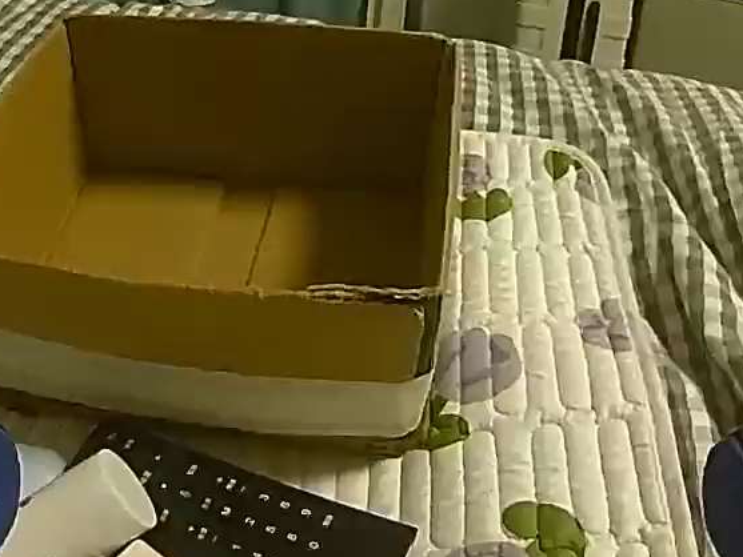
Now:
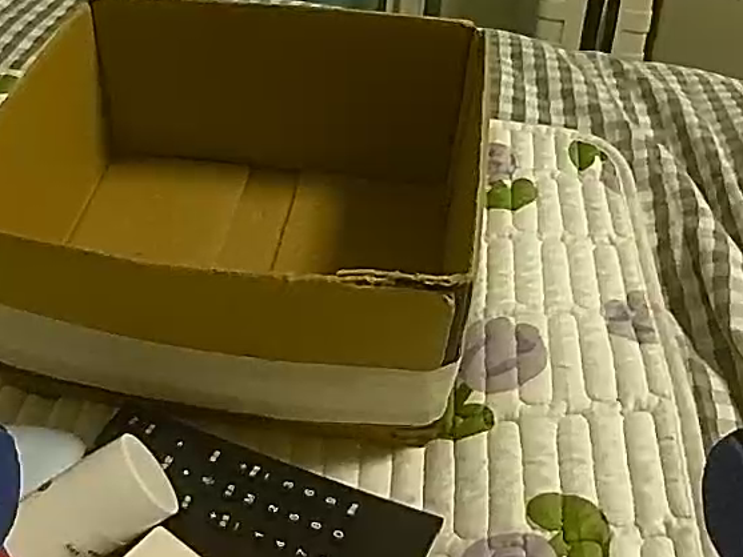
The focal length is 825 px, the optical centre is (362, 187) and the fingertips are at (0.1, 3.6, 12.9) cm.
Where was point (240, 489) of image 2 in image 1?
[217, 502]
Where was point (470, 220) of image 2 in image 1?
[443, 232]
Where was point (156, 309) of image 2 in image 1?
[133, 329]
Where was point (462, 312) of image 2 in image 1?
[432, 324]
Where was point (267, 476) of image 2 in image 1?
[243, 489]
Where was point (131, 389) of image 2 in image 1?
[110, 405]
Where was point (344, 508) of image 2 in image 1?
[320, 519]
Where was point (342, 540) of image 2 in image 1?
[317, 551]
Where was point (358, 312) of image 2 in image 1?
[330, 326]
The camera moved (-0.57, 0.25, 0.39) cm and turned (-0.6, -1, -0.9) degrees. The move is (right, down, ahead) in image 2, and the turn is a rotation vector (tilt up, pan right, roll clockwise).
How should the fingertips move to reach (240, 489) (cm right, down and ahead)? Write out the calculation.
Same point in image 1: (217, 502)
Lens distortion: too large to triangulate
Depth ≈ 29.7 cm
Right of the camera ≈ -4.6 cm
Down from the camera ≈ 11.5 cm
From the fingertips = (right, down, depth) - fingertips = (-4.6, 11.5, 29.7) - (0.1, 3.6, 12.9) = (-4.7, 7.9, 16.8) cm
Would closing now pinch that exact spot? no
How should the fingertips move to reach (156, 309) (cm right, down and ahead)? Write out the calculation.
Same point in image 1: (133, 329)
Lens distortion: too large to triangulate
Depth ≈ 29.8 cm
Right of the camera ≈ -7.6 cm
Down from the camera ≈ 4.6 cm
From the fingertips = (right, down, depth) - fingertips = (-7.6, 4.6, 29.8) - (0.1, 3.6, 12.9) = (-7.7, 1.0, 16.9) cm
Would closing now pinch that exact spot? no
